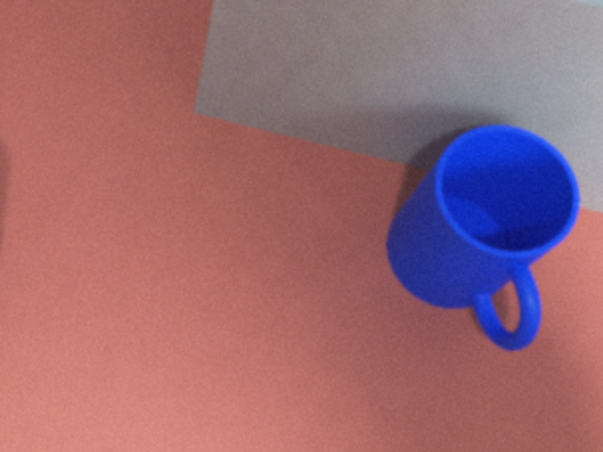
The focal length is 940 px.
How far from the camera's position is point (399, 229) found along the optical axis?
543mm

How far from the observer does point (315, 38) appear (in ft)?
1.599

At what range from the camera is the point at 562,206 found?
0.510 metres

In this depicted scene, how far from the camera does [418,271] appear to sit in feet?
1.750

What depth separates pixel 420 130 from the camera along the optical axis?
55.0 centimetres

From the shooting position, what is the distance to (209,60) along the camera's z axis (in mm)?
520

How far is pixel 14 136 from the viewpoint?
0.546 metres
